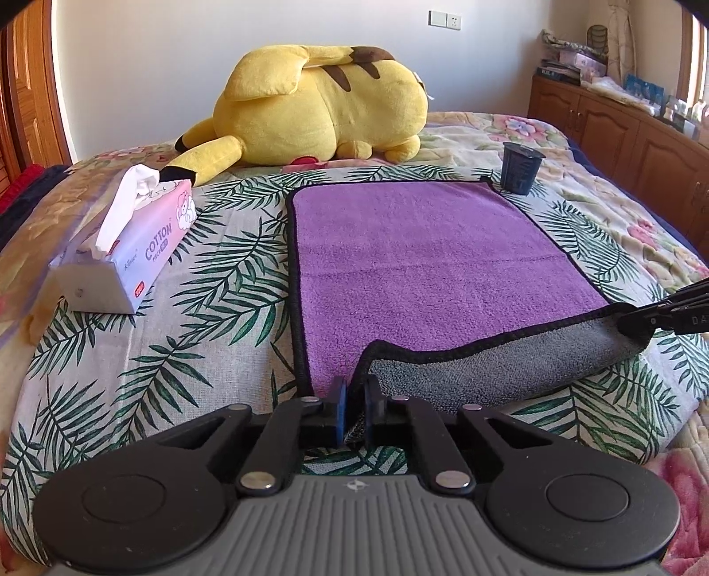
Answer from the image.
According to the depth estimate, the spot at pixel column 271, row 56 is 39.7 cm from the camera.
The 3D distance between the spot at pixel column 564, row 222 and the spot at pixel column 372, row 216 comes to 27.2 cm.
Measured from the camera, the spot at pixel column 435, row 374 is 17.4 cm away.
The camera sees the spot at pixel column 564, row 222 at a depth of 37.5 cm.
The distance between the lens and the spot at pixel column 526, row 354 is 19.5 cm.
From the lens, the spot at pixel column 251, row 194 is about 38.2 cm away.
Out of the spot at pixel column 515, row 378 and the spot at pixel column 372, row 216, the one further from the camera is the spot at pixel column 372, row 216.
